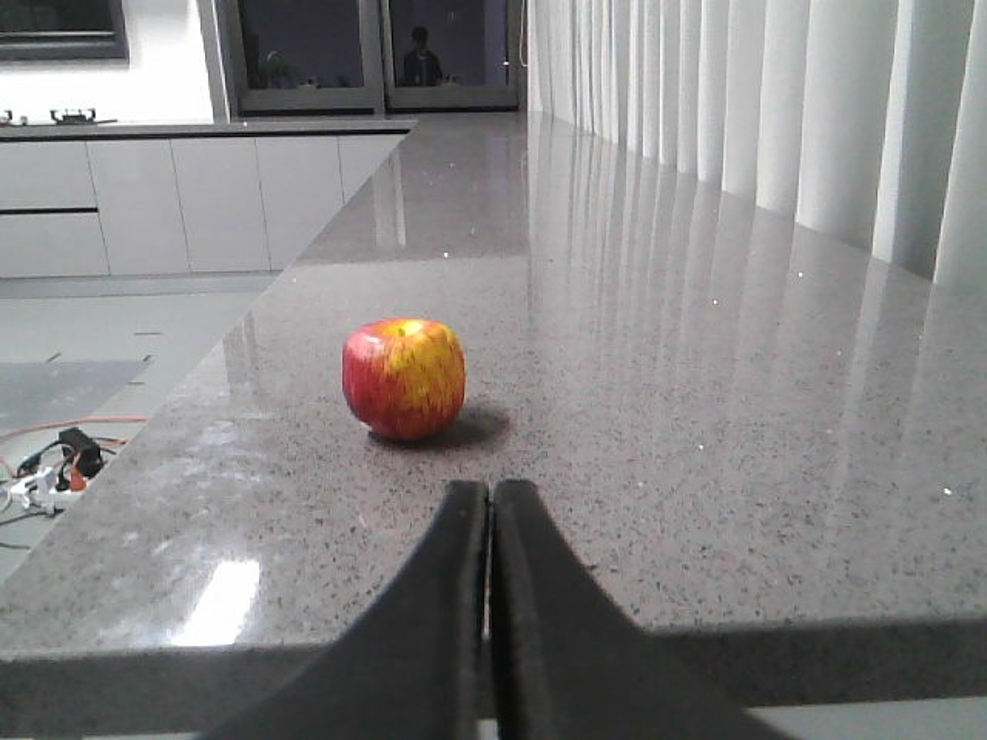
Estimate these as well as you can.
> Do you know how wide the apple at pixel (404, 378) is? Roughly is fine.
70 millimeters
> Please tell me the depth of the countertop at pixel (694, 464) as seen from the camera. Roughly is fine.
406 millimeters
